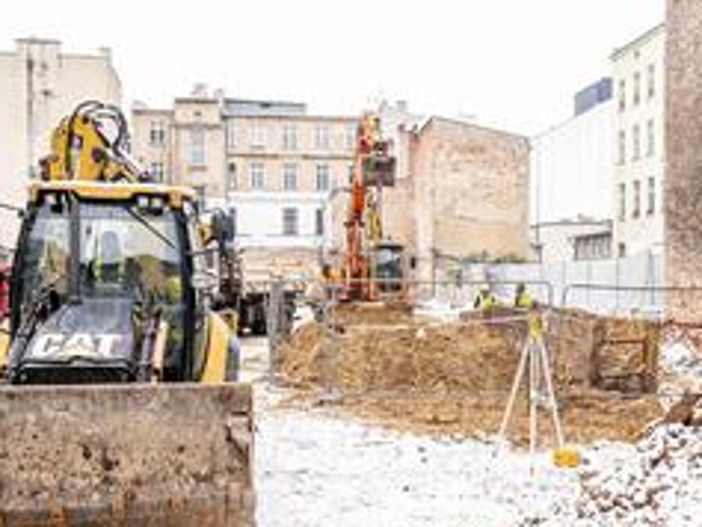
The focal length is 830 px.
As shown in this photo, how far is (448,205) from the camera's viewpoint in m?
41.7

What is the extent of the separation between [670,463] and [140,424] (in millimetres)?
3544

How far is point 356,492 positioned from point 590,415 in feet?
16.8

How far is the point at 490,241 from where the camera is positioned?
1673 inches

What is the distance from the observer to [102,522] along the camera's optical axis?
15.4 feet

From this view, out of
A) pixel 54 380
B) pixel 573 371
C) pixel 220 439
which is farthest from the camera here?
pixel 573 371

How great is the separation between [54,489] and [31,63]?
43650 millimetres

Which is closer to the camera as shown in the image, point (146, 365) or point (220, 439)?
point (220, 439)

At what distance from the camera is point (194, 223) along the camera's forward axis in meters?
8.01

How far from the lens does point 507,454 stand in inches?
365

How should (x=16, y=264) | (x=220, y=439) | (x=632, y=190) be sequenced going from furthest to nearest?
(x=632, y=190), (x=16, y=264), (x=220, y=439)

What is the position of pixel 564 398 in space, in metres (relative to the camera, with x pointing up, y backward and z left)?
(-2.17, -12.87, -3.47)

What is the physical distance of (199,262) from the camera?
26.0 feet

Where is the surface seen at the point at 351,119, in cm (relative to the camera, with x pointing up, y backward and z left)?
(1071, -6405, -53)

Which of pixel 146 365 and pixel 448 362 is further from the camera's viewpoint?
pixel 448 362

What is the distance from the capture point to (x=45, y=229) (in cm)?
761

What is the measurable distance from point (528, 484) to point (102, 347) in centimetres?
415

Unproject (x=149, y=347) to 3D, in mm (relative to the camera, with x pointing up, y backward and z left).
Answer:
(-697, -6969, 1547)

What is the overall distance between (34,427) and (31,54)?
43.6m

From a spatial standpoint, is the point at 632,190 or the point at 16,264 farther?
the point at 632,190

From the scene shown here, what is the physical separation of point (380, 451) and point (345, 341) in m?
5.66

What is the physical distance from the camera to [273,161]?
208ft

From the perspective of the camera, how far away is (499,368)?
14113mm
